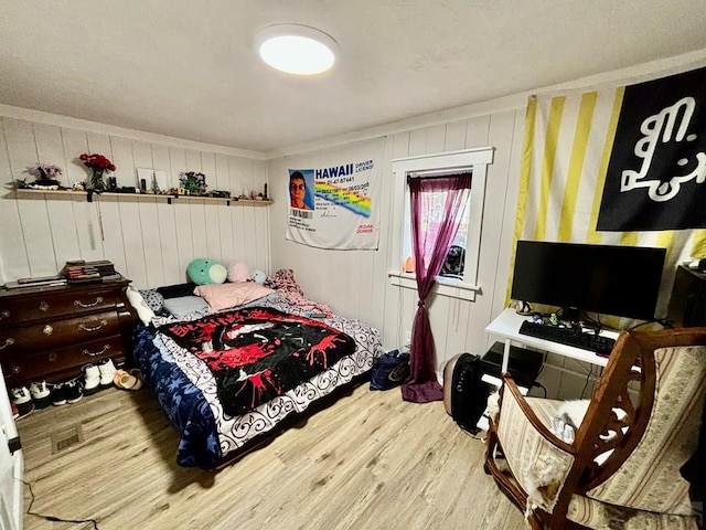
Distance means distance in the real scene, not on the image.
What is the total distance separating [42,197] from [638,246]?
14.2ft

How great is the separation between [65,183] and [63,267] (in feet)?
2.46

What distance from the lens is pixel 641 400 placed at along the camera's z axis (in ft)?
2.83

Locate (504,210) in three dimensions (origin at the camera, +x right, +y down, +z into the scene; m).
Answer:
(1.07, -0.38, 2.03)

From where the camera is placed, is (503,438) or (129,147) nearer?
(503,438)

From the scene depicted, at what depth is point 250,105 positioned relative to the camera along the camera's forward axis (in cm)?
209

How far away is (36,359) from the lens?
85.7 inches

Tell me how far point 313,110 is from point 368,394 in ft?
7.53

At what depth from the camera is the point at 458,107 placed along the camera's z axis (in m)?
2.11

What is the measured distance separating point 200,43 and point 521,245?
2049 mm

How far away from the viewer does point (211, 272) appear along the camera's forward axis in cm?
334

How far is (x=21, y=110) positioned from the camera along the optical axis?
228 cm

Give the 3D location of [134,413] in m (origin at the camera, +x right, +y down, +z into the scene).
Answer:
(-1.61, 1.09, 2.12)

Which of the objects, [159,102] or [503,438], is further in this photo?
[159,102]

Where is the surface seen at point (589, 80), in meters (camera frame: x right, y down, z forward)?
(1.32, -1.03, 1.62)

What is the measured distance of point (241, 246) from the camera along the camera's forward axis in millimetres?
3777

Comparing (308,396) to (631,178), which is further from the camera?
(308,396)

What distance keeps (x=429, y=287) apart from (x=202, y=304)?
7.48ft

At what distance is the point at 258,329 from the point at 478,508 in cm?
192

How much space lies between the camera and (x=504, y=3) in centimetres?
104

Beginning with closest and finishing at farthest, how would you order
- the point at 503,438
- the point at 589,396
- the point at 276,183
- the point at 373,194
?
the point at 503,438
the point at 589,396
the point at 373,194
the point at 276,183

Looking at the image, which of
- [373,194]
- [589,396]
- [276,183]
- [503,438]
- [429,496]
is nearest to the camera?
[503,438]

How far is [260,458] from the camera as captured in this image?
1.78 metres
